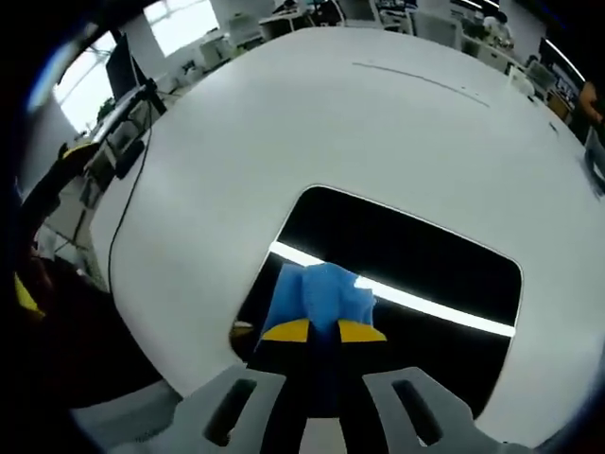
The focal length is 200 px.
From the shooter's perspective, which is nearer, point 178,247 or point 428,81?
point 178,247

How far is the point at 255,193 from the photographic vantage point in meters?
0.184

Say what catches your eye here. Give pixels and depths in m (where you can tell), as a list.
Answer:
- blue cleaning cloth (317, 295): 0.110 m
- dark rectangular mirror (396, 255)

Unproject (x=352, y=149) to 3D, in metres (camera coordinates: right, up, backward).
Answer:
(0.038, 0.084, -0.190)

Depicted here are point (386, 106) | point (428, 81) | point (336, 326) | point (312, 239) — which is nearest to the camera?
point (336, 326)

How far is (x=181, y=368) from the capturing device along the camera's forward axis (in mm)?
123

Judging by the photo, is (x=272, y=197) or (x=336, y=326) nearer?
(x=336, y=326)

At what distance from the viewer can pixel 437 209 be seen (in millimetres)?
153

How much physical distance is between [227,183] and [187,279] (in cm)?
10.7

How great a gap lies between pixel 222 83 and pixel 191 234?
0.410 metres

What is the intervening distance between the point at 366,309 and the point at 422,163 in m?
0.153

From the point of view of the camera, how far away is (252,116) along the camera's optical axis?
0.799 feet

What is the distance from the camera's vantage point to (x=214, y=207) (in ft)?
0.609

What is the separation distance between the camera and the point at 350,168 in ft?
0.593

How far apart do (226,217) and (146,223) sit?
0.465ft

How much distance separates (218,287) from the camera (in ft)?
0.497

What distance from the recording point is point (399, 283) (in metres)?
0.130

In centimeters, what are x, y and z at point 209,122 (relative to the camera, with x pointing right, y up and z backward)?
(-17.6, 18.3, -26.4)
